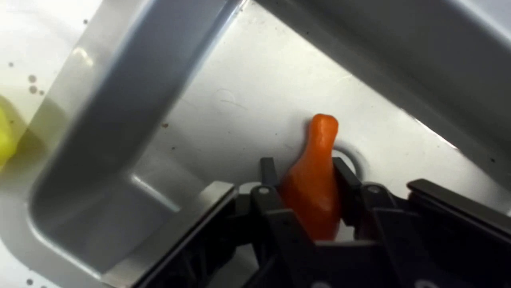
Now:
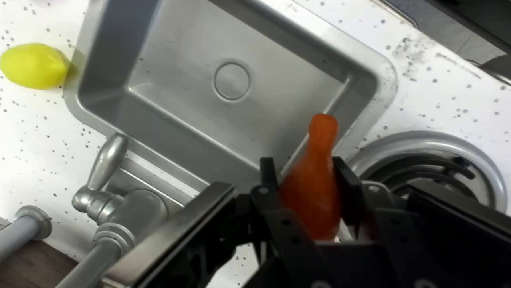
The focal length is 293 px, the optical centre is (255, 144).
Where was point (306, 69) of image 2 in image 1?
[461, 168]
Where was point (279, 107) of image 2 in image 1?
hidden
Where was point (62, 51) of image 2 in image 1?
[10, 103]
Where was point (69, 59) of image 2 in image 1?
[24, 121]
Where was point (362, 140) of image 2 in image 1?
out of view
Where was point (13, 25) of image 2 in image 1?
out of view
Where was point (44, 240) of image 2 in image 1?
out of view
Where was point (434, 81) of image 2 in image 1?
out of view
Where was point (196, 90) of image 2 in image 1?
hidden
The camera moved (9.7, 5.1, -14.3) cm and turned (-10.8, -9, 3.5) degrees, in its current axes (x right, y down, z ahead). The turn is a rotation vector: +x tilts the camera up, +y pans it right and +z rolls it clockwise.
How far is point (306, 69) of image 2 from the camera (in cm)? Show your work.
Match in image 1: (461, 168)
Lens distortion: small
Corrected for the turn = (461, 168) rotated by (10.8, 9, -3.5) degrees = (540, 96)
Shift in x = 540 - 306 = 234 px
Pixels from centre = 540 - 255 = 285 px
Depth = (focal length * move right - pixels from centre * move ahead) / shift = (293 * 9.7 - 285 * (-14.3)) / 234 = (2842.1 - (-4075.5)) / 234 = 6917.6 / 234 = 29.6 cm
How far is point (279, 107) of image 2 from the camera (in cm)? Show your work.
Match in image 1: hidden, so can't triangulate
Estimated depth ≈ 31.1 cm
